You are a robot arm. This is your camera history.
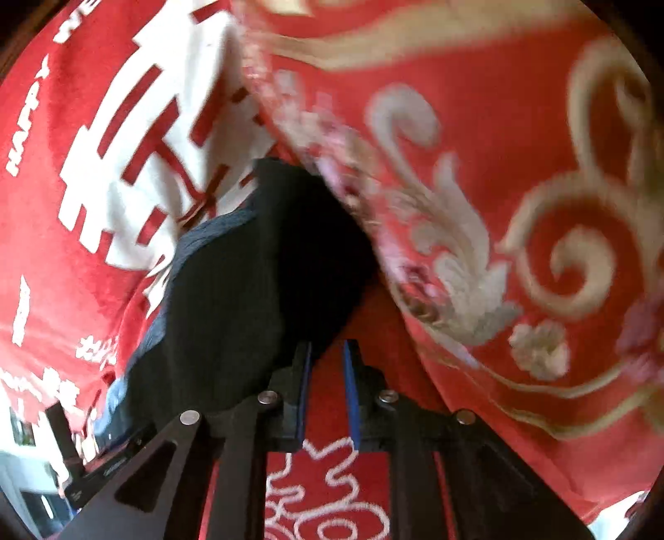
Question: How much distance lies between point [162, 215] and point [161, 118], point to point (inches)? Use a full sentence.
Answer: Going straight from point [162, 215] to point [161, 118] covers 4.7 in.

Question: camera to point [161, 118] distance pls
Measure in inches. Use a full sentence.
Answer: The camera sees point [161, 118] at a depth of 7.2 in.

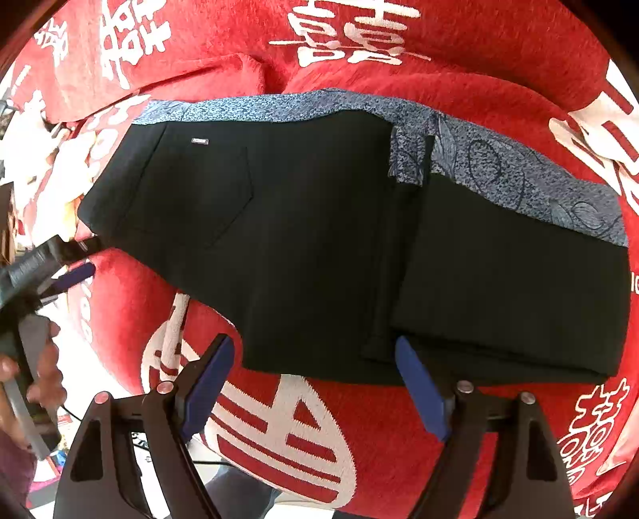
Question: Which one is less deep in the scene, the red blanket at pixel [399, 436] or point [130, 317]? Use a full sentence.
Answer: Between the red blanket at pixel [399, 436] and point [130, 317], the one more in the foreground is the red blanket at pixel [399, 436].

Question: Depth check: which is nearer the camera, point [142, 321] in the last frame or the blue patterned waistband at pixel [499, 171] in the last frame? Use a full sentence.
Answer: Comparing how far point [142, 321] in the last frame and the blue patterned waistband at pixel [499, 171] in the last frame are from the camera, the nearer is the blue patterned waistband at pixel [499, 171] in the last frame.

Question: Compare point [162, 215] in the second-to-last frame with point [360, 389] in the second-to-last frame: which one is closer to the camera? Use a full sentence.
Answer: Comparing point [162, 215] in the second-to-last frame and point [360, 389] in the second-to-last frame, the smaller distance from the camera belongs to point [360, 389] in the second-to-last frame.

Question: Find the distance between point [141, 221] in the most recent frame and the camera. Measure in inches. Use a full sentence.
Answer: The z-distance from the camera to point [141, 221] in the most recent frame is 7.8 in.

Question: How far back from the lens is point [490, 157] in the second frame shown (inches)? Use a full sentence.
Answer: The image puts point [490, 157] in the second frame shown at a depth of 4.9 in.

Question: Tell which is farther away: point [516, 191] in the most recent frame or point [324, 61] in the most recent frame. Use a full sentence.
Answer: Of the pair point [516, 191] in the most recent frame and point [324, 61] in the most recent frame, the one farther out is point [324, 61] in the most recent frame.

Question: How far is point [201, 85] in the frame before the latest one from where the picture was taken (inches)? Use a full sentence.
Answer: Looking through the camera, point [201, 85] in the frame before the latest one is about 6.9 in away.

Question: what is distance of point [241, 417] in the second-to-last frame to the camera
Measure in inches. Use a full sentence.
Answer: Point [241, 417] in the second-to-last frame lies at roughly 2.6 in from the camera.

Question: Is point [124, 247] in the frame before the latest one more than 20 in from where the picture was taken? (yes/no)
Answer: no

